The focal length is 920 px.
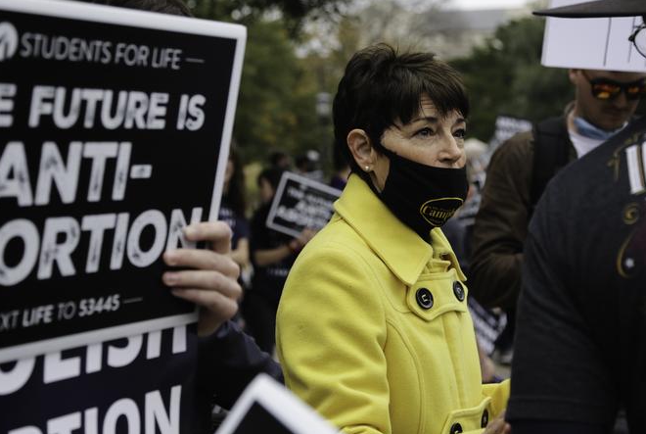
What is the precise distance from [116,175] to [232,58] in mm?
320

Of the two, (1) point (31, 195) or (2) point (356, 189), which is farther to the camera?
(2) point (356, 189)

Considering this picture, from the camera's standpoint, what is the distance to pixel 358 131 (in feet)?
8.74

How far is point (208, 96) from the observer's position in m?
1.71

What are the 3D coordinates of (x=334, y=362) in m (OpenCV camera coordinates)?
(0.03, 0.35, 2.23)

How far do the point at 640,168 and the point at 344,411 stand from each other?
3.17 feet

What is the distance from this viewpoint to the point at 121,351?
5.52ft

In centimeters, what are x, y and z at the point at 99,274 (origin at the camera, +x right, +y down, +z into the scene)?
(-39, 10, 161)

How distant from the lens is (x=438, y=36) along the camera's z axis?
49387 mm

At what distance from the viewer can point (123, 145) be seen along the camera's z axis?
5.25 feet

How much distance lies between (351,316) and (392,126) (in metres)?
0.62

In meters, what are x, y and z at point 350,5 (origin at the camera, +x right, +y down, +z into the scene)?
(0.46, -3.49, 15.12)

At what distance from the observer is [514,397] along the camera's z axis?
1.60 m

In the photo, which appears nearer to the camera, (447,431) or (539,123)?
(447,431)

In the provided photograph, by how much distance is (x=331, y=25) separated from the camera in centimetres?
1552

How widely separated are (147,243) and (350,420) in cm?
76

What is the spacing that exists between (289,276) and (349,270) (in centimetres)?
20

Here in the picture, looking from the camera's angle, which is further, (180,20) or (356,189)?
(356,189)

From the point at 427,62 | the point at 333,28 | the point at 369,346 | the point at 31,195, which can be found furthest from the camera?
the point at 333,28

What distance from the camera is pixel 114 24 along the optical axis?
1542mm

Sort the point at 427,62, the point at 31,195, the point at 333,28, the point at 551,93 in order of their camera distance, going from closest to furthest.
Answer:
the point at 31,195, the point at 427,62, the point at 333,28, the point at 551,93

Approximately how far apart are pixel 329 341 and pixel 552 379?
78 cm

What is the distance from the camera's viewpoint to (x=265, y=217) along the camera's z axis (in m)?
7.71
